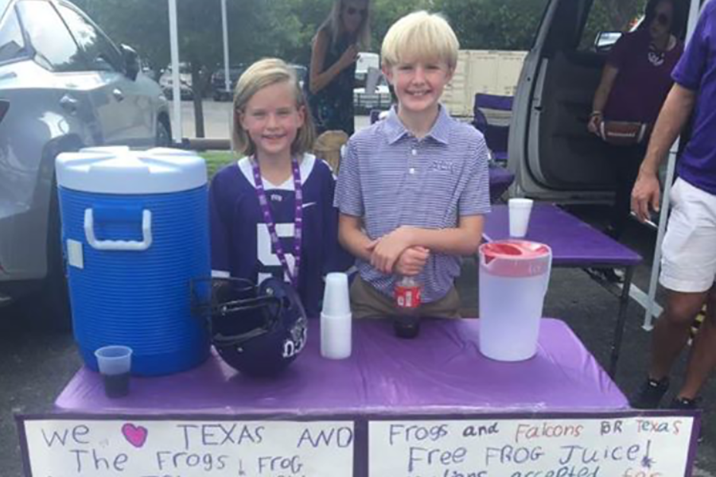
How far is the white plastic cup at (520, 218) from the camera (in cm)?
282.4
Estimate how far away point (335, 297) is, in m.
1.651
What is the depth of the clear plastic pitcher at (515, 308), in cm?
169.1
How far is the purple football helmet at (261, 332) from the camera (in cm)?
151.8
